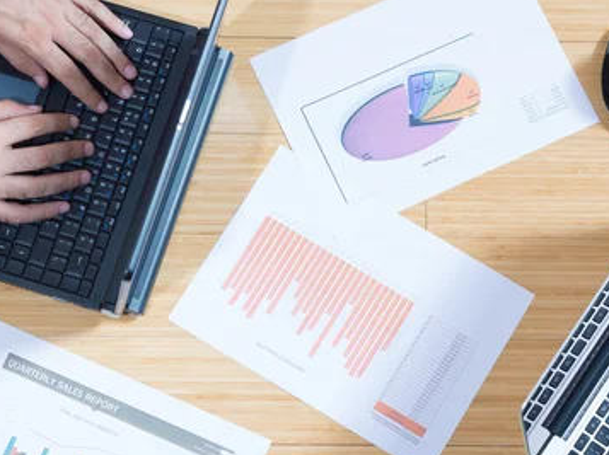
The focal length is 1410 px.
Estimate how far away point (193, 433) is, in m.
1.36
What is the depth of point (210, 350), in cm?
137.6
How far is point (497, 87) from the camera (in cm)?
139.7
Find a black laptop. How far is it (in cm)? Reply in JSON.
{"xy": [120, 171], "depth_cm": 134.2}
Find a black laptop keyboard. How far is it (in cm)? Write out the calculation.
Pixel: (110, 171)
Endpoints: (38, 280), (164, 28)
Size in pixels = sqrt((164 - 38)**2 + (280 - 28)**2) = 282 px
Physical size ~ 26.8 cm
Depth = focal length * physical size / size in pixels = 1410 * 26.8 / 282 = 134.0 cm
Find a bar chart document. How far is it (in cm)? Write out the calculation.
Pixel: (352, 312)
Endpoints: (219, 241), (481, 380)
Size in pixels = sqrt((481 - 219)**2 + (380 - 241)**2) = 297 px
Physical size ~ 29.1 cm
Depth = focal length * physical size / size in pixels = 1410 * 29.1 / 297 = 138.2 cm
